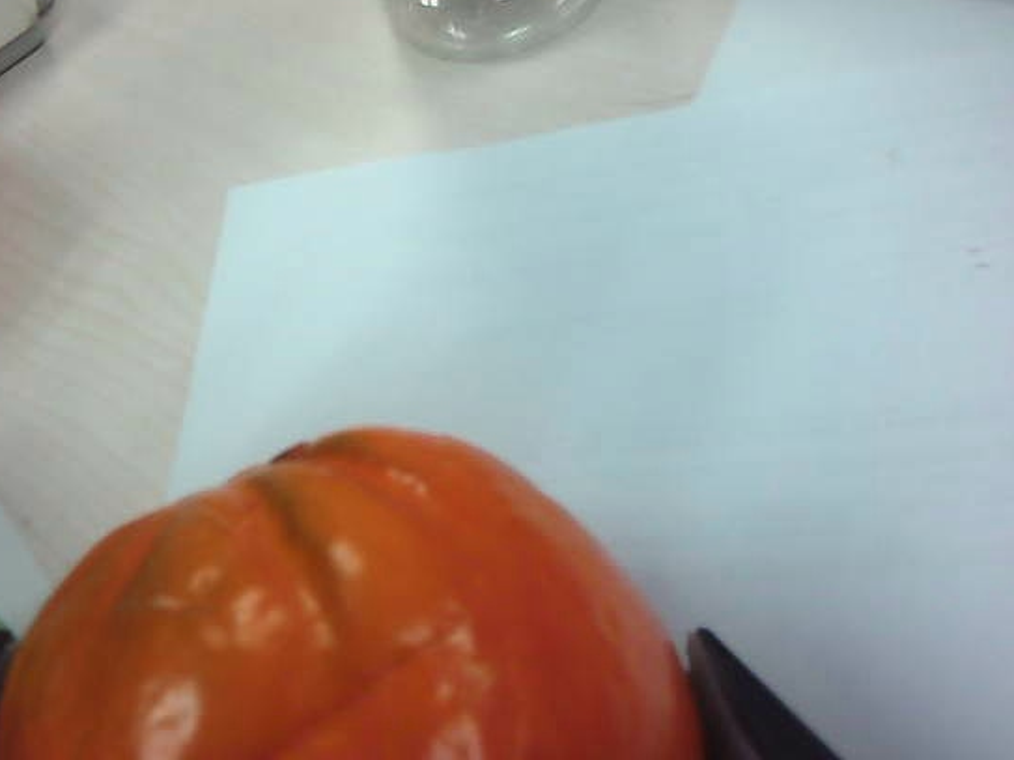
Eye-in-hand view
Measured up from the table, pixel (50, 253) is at 0.0 cm.
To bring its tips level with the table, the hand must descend 5.2 cm.
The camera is 14.7 cm above the table.
